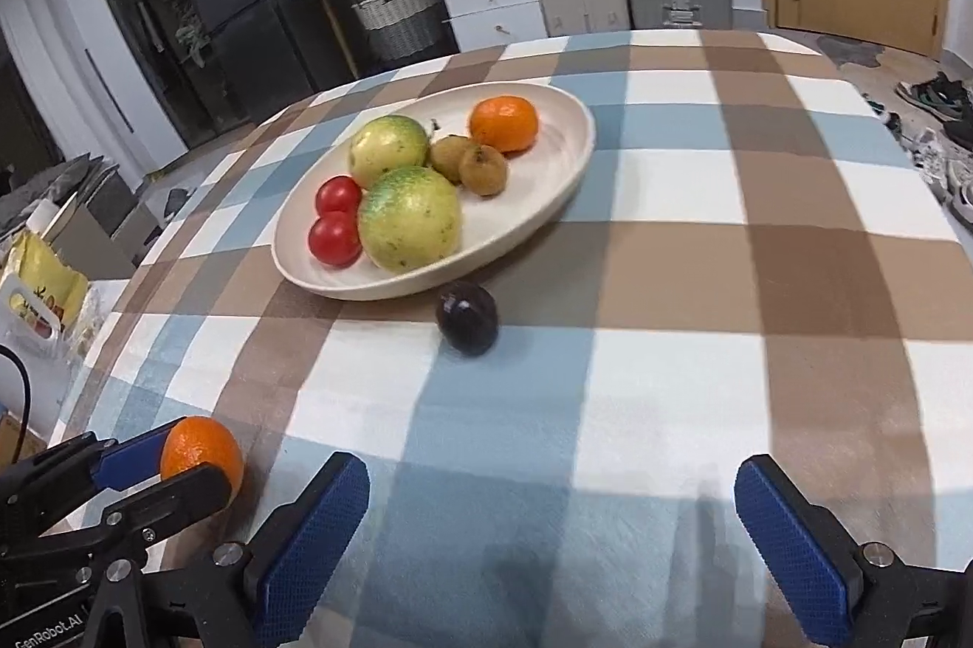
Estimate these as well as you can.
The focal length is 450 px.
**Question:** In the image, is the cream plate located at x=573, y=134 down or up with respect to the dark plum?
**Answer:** up

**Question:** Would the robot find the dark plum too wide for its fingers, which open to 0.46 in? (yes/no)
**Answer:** Yes.

